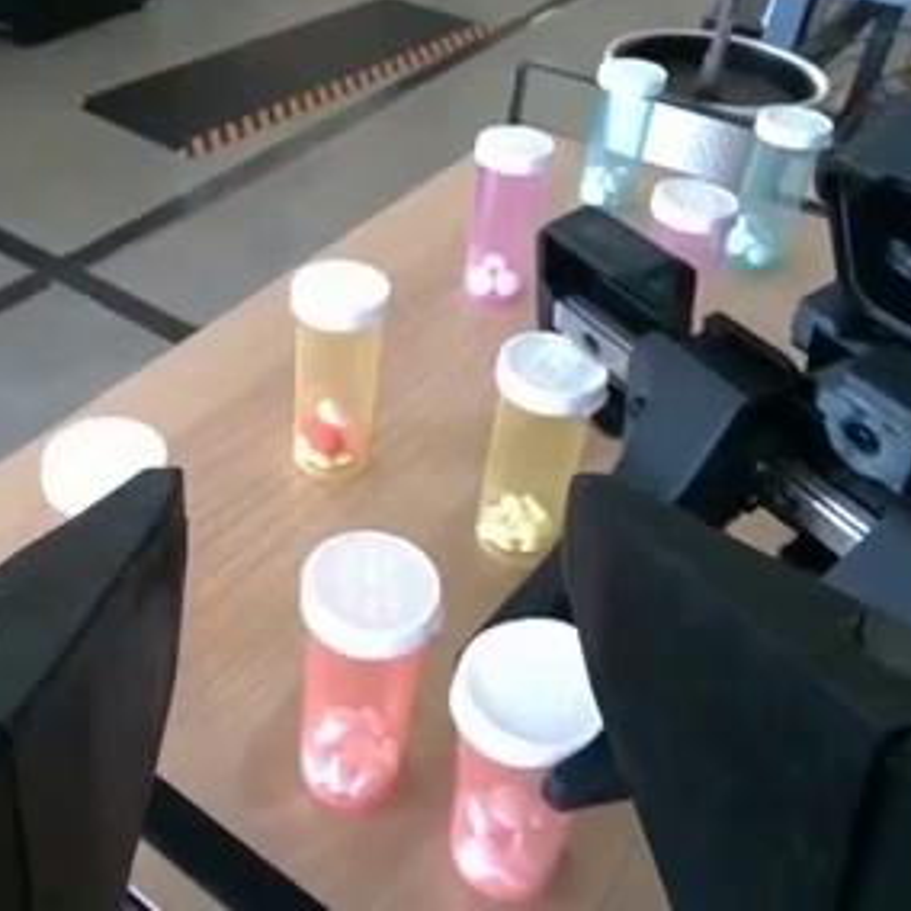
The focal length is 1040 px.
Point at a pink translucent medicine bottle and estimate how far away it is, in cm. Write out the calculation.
Location: (370, 575)
Edge pixels: (307, 671), (420, 672)
Size in the image = √((420 - 307)² + (672 - 671)²) = 113 px
Physical size ≈ 2.1 cm
Distance = focal length × physical size / size in the image = 1040 × 2.1 / 113 = 19.3 cm
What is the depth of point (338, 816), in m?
0.220
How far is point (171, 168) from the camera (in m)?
2.645
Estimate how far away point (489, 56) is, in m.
3.332
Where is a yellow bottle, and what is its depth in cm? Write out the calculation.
Location: (546, 376)
Edge pixels: (493, 439), (582, 454)
Size in the image = √((582 - 493)² + (454 - 439)²) = 90 px
Physical size ≈ 2.2 cm
Distance = focal length × physical size / size in the image = 1040 × 2.2 / 90 = 25.4 cm
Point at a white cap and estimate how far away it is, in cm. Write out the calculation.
Location: (527, 716)
Edge pixels: (501, 623), (540, 769)
Size in the image = √((540 - 501)² + (769 - 623)²) = 151 px
Physical size ≈ 2.5 cm
Distance = focal length × physical size / size in the image = 1040 × 2.5 / 151 = 17.2 cm
